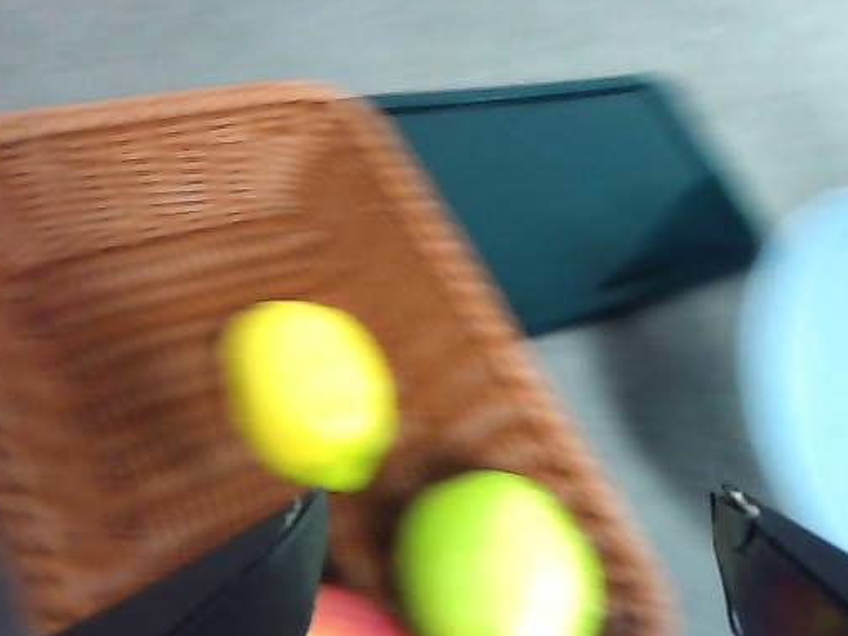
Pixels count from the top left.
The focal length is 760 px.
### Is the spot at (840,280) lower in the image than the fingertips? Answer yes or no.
No.

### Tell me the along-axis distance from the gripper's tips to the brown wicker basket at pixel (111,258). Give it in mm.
About 207 millimetres.

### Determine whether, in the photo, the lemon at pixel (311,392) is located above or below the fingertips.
In the photo, the lemon at pixel (311,392) is above the fingertips.

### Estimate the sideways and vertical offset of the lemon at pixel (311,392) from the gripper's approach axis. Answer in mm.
The alignment correction needed for the lemon at pixel (311,392) in the gripper's frame is 78 millimetres left and 38 millimetres down.

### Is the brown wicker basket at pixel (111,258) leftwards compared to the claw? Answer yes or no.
yes

